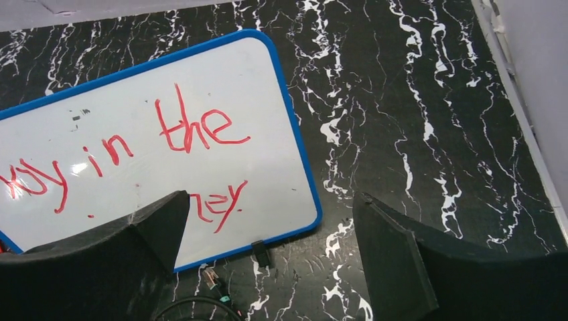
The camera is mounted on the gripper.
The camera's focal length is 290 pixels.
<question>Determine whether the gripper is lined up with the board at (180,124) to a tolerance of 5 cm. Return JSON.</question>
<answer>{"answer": false}</answer>
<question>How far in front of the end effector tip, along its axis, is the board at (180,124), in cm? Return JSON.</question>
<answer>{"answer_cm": 10.1}</answer>
